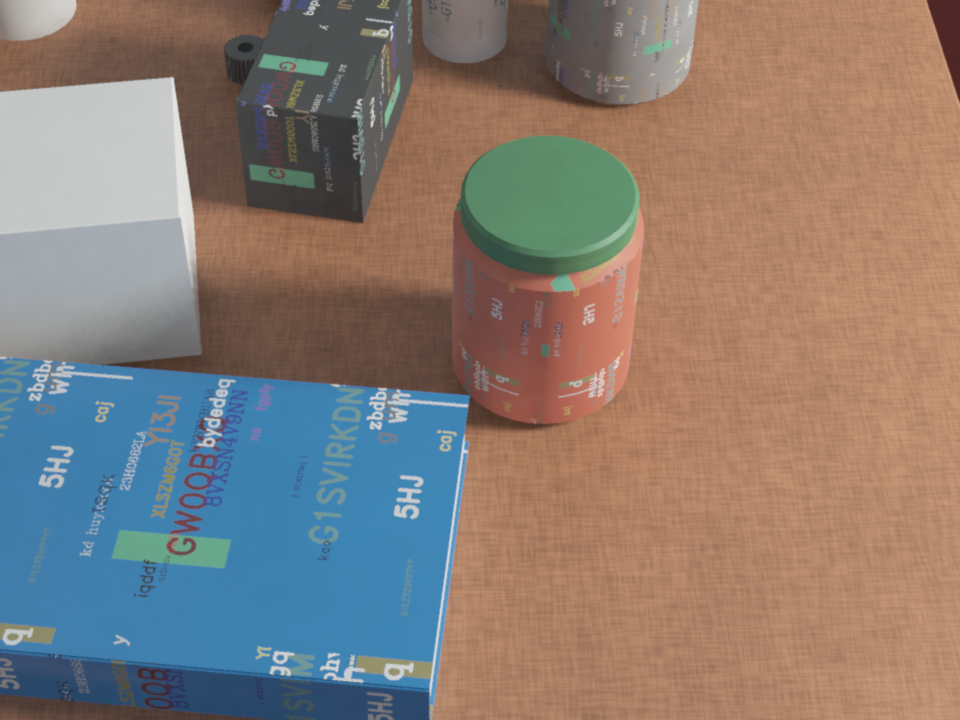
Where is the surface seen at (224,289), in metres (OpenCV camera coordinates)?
(-0.134, -0.037, 0.932)

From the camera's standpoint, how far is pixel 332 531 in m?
0.784

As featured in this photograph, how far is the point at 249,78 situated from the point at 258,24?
0.162 meters

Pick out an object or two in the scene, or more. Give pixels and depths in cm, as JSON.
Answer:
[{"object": "box", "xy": [324, 105], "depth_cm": 91.7}]

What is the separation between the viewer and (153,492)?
31.39 inches

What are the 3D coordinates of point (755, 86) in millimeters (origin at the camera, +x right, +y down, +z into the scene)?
(162, -161, 1049)

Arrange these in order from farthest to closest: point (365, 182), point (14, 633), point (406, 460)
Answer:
point (365, 182), point (406, 460), point (14, 633)

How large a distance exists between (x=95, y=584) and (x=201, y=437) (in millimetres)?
90

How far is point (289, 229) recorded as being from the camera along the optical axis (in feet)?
3.158

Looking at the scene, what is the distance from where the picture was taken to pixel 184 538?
30.73 inches

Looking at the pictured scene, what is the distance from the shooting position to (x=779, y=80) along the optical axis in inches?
41.46

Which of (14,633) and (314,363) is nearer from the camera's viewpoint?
(14,633)

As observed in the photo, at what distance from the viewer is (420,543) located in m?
0.780

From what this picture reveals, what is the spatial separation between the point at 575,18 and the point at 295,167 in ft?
0.601

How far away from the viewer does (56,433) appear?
0.820 m

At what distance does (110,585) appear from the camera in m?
0.763

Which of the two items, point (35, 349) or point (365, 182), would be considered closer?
point (35, 349)

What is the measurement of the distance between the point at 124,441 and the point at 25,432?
1.83 inches
